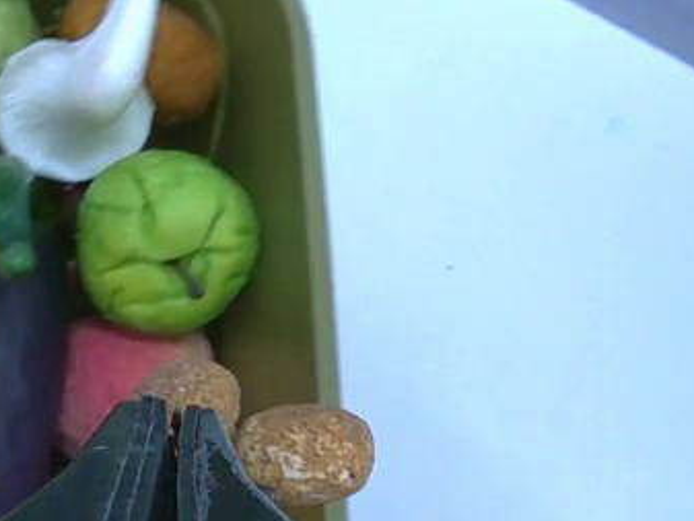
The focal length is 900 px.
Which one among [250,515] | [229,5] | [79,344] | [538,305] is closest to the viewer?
[250,515]

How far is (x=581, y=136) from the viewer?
23.67 inches

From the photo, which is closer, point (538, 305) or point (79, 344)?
point (79, 344)

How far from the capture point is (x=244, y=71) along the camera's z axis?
357 millimetres

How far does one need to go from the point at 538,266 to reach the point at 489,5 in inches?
7.02

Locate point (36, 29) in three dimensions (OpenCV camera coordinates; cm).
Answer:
(-11.8, -8.8, 33.2)

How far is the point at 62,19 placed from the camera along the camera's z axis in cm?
33.9

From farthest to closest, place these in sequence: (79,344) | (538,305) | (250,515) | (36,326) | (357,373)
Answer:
(538,305) → (357,373) → (79,344) → (36,326) → (250,515)

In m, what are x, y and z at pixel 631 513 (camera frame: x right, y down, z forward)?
(0.156, 0.142, 0.519)

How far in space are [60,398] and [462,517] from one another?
9.76 inches

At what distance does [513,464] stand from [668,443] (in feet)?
0.34

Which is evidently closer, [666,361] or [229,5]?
[229,5]

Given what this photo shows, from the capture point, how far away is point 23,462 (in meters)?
0.29

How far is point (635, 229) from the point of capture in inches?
23.30

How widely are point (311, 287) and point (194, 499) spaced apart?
0.20 metres

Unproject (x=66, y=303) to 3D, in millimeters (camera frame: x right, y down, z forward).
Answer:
(-103, 16, 317)

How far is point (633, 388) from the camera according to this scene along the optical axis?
1.803 feet

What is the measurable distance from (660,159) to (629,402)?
0.17 meters

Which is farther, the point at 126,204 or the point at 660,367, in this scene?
the point at 660,367

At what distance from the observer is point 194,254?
1.020 feet

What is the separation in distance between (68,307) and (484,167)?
1.029 ft

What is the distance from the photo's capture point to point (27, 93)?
30.5cm

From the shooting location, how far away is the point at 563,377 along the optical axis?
532 mm
